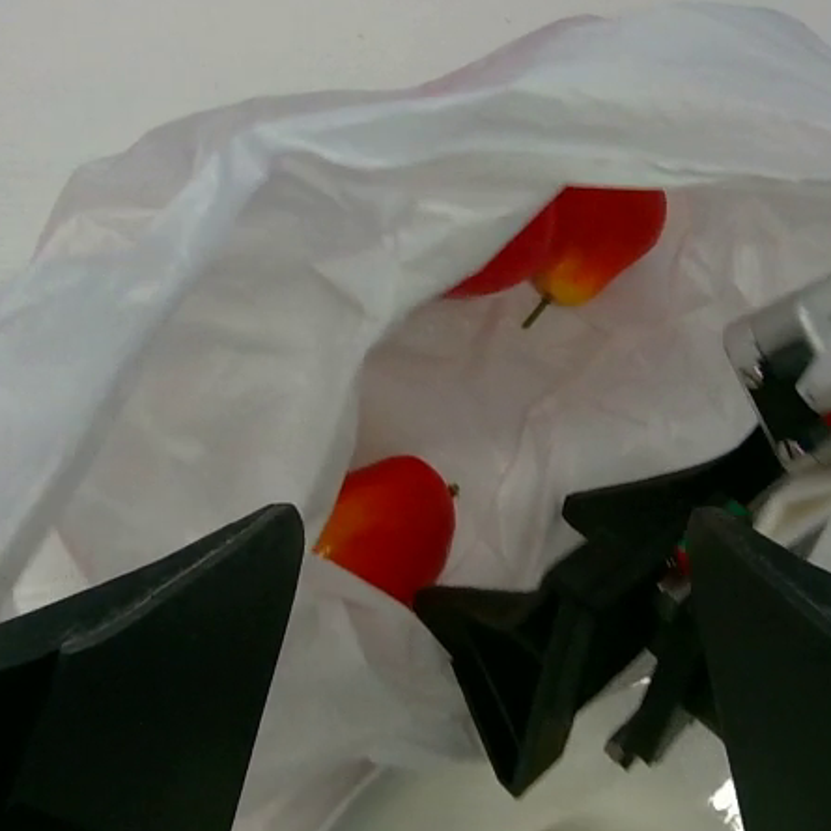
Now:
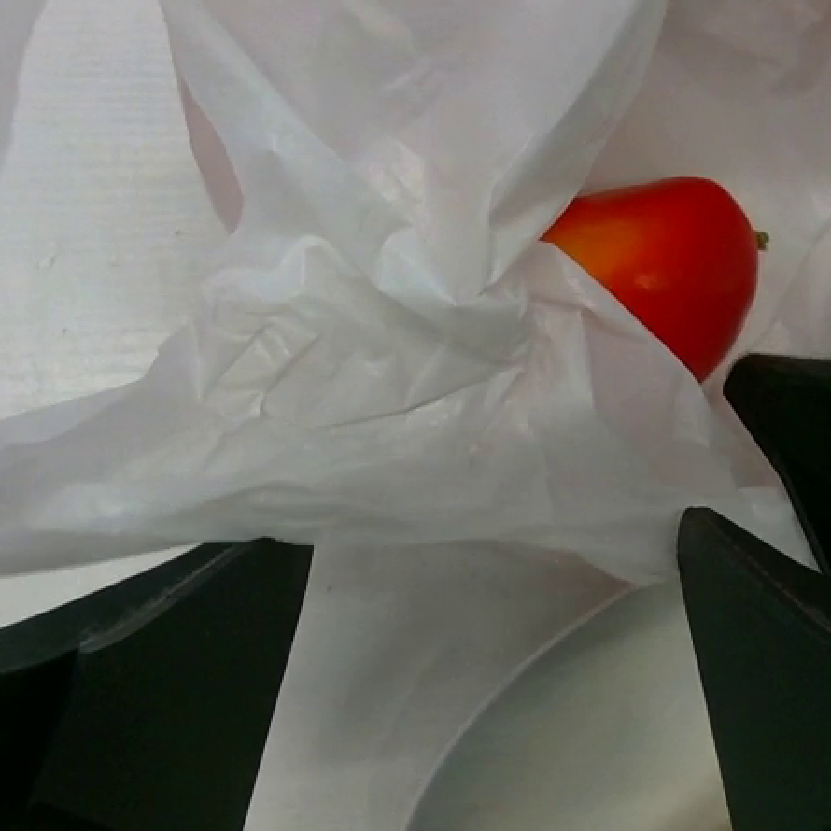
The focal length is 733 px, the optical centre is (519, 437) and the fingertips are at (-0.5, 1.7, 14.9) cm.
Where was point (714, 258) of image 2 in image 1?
[420, 511]
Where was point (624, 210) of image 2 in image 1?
[354, 490]
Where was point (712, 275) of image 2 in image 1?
[420, 523]
